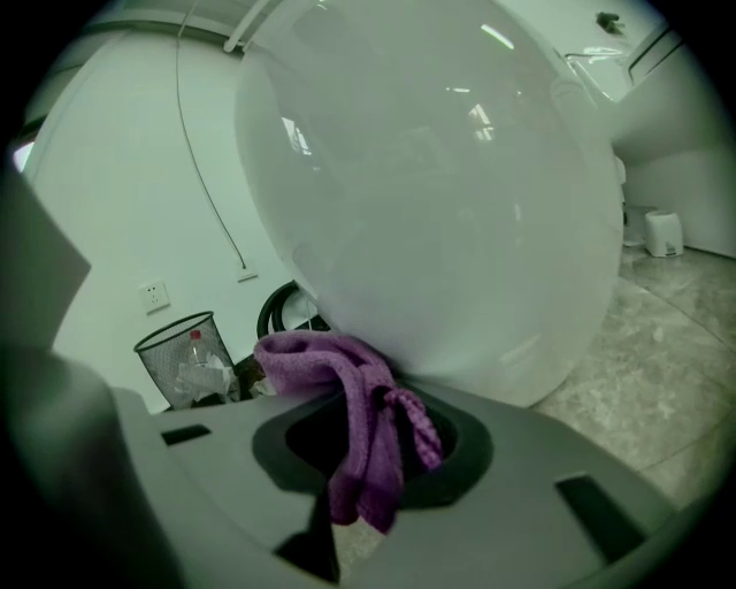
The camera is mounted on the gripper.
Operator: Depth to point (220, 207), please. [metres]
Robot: 0.53 metres.
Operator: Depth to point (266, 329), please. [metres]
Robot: 0.53 metres.
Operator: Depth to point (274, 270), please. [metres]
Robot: 0.69 metres.
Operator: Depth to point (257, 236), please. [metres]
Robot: 0.66 metres.
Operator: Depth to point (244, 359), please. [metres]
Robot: 0.49 metres.
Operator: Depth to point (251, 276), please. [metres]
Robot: 0.61 metres.
